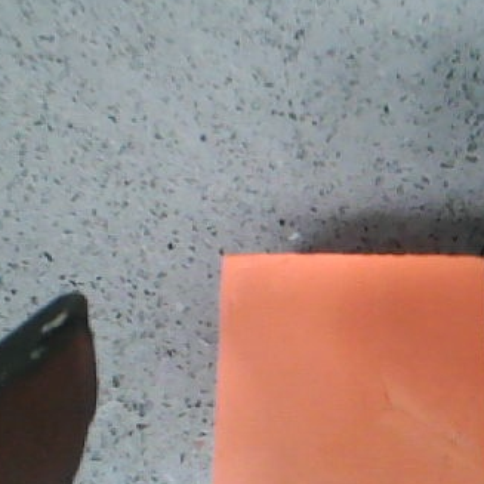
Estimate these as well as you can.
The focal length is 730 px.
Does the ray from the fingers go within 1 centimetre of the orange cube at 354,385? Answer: no
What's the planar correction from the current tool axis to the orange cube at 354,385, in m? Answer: The gripper should go 0.002 metres right and 0.032 metres down.
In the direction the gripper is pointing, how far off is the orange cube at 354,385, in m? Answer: I'd say 0.030 metres.
